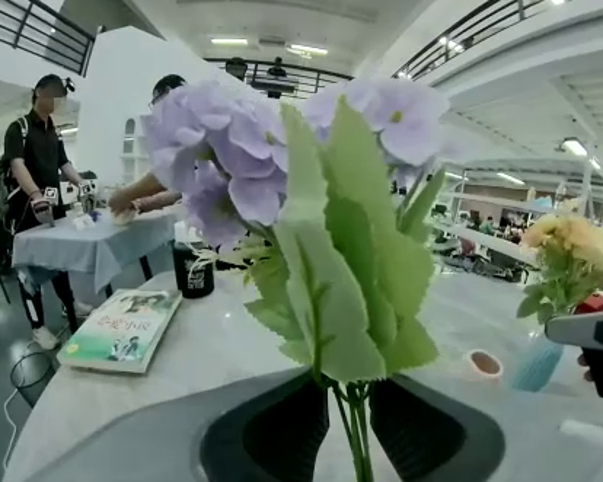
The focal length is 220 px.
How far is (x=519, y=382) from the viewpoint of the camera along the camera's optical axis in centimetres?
19.1

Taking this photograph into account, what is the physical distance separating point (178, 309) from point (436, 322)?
1.784ft

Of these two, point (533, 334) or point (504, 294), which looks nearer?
point (533, 334)

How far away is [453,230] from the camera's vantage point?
2255 mm

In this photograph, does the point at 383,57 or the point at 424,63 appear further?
the point at 383,57

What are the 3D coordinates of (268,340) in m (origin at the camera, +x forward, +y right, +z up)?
(0.355, -0.059, -0.166)

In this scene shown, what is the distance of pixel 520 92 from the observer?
1503mm

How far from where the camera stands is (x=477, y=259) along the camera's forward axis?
1975 mm

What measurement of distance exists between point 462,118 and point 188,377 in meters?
4.39

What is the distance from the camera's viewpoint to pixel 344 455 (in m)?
0.17

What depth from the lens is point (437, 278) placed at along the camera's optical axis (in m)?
0.67

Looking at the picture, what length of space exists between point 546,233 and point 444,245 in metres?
2.63

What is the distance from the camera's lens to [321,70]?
431.6cm

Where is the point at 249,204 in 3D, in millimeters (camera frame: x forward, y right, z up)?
(95, -22, 15)

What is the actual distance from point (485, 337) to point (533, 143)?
15.583ft

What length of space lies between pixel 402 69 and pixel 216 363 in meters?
5.16

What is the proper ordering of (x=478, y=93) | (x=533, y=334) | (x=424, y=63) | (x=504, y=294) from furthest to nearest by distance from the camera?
1. (x=424, y=63)
2. (x=478, y=93)
3. (x=504, y=294)
4. (x=533, y=334)

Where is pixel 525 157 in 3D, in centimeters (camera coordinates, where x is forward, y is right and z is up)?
(124.0, 186.1, 77.5)

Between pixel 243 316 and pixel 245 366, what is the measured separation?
0.426 ft

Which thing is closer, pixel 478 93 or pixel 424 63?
pixel 478 93

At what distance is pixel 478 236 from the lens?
1.96m

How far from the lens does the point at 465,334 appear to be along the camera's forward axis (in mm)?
356

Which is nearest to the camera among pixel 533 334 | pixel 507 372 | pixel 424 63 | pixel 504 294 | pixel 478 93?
pixel 507 372
